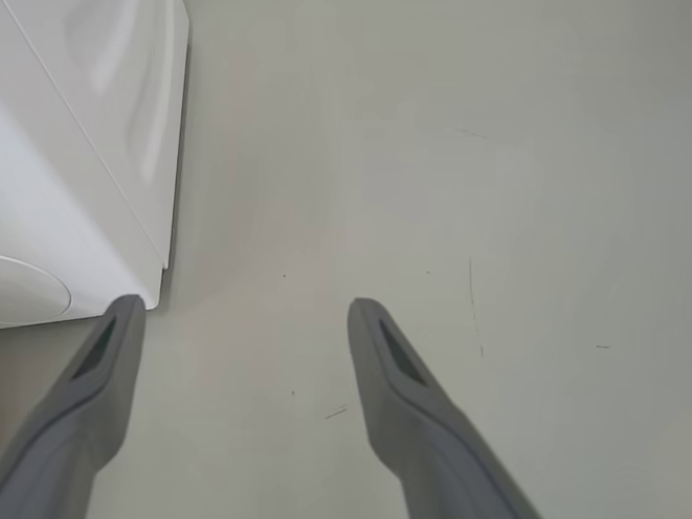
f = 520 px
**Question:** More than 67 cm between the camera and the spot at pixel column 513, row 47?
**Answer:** Nope

